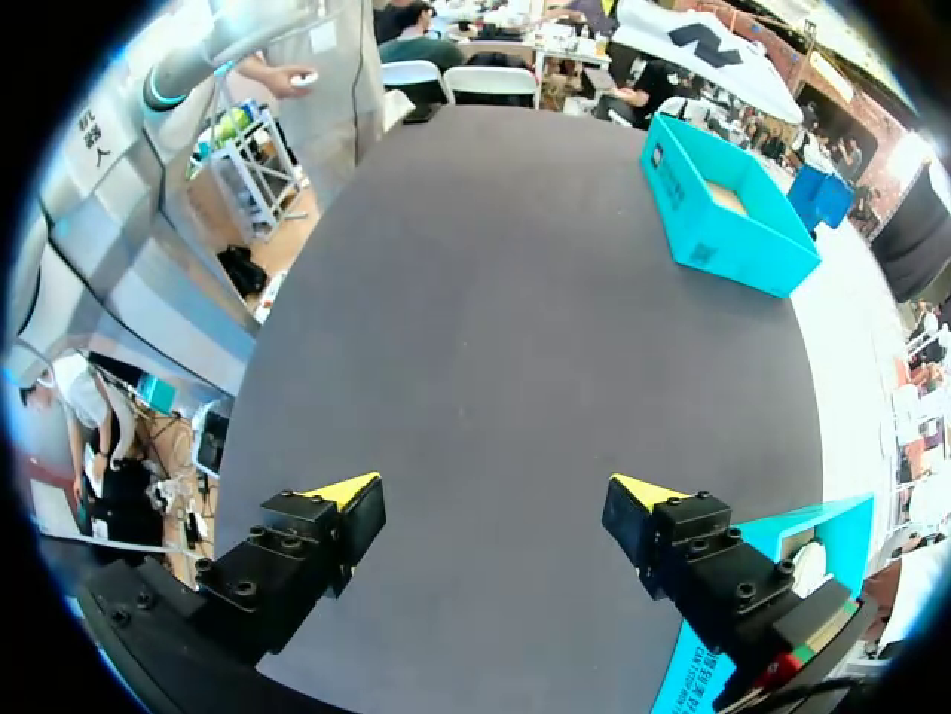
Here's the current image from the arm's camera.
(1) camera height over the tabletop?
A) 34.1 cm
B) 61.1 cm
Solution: A
